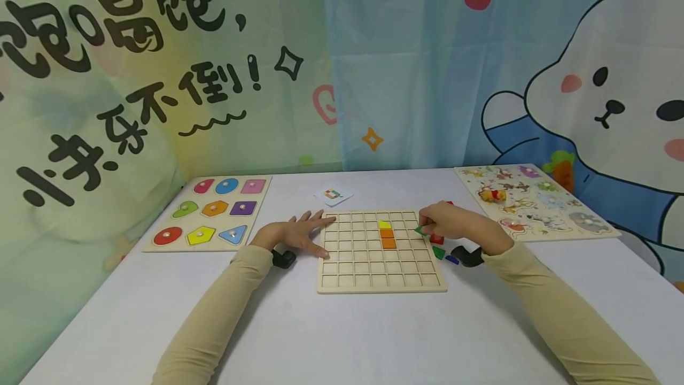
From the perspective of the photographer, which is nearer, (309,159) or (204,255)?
(204,255)

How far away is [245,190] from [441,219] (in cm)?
49.3

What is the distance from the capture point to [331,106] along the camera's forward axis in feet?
2.27

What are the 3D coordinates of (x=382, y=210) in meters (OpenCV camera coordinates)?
(0.115, 0.046, 0.613)

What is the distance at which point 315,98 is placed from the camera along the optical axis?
682 mm

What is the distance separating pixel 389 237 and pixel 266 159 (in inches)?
17.63

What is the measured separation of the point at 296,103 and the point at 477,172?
1.725 feet

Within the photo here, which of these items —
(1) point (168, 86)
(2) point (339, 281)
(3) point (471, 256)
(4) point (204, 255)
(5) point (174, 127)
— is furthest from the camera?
(5) point (174, 127)

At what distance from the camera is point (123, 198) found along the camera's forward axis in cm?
52.7

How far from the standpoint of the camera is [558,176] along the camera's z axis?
0.69 m

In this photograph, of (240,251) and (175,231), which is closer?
(240,251)

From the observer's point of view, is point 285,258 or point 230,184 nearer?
point 285,258

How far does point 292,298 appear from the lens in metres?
0.45

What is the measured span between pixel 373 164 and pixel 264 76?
0.39m

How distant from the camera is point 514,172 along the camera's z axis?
70.3 centimetres

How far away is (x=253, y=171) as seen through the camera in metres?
0.80

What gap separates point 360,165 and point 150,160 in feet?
1.75

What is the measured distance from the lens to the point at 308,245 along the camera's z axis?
51.3 cm

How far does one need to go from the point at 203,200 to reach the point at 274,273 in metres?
0.33

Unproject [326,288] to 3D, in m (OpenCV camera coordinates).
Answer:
(-0.011, 0.186, 0.462)

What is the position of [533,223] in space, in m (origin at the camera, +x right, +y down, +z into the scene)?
(0.421, 0.072, 0.553)

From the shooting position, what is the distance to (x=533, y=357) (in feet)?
1.17

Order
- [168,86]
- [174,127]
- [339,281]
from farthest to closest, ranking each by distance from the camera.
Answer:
[174,127], [168,86], [339,281]
